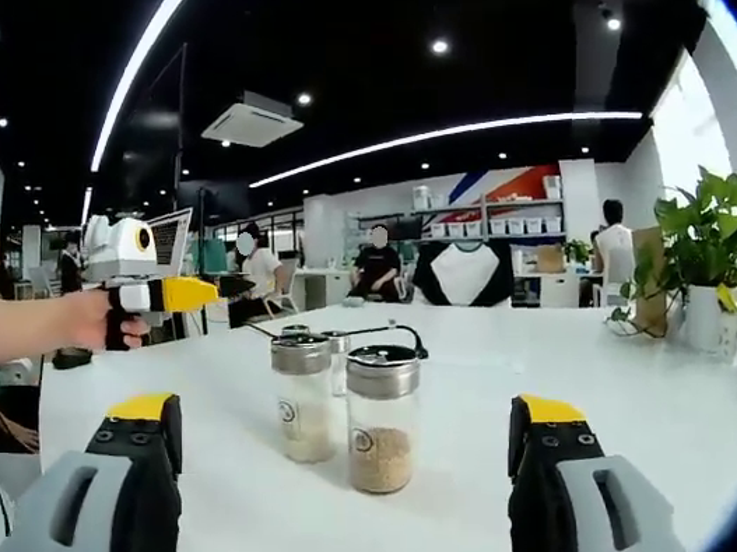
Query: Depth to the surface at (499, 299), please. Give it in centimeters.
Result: 116.0
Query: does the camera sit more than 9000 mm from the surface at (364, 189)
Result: No.
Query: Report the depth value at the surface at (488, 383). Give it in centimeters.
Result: 40.2
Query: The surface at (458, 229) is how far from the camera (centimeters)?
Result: 508.1
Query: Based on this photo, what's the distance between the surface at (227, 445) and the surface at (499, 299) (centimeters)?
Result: 115.5
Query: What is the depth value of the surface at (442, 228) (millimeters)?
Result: 5240
